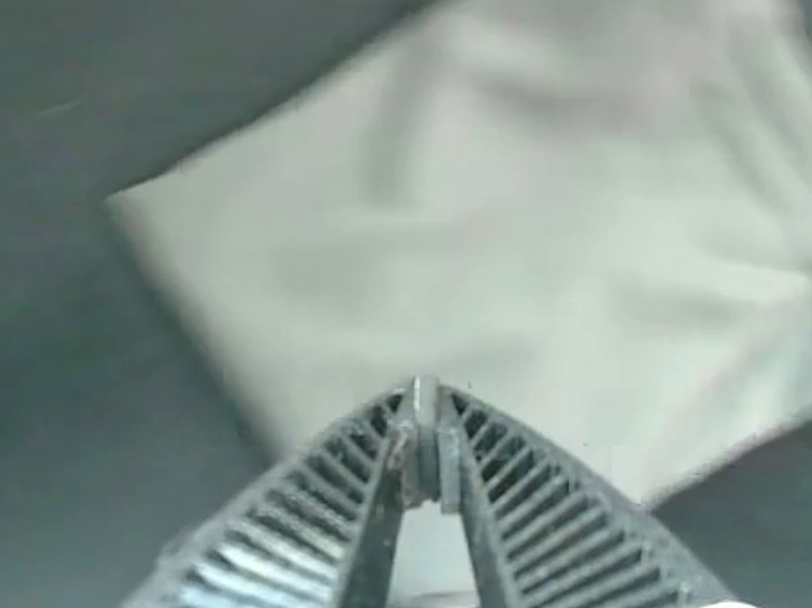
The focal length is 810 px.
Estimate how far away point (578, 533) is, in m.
0.098
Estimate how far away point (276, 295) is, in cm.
26.8
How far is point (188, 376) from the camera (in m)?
0.268
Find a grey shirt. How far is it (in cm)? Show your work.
Pixel: (526, 231)
Endpoints: (414, 21), (667, 495)
Apparent size = √((667 - 414)² + (495 - 21)²) = 537 px
Actual size ≈ 17.8 cm
Depth = focal length × actual size / apparent size = 810 × 17.8 / 537 = 26.8 cm
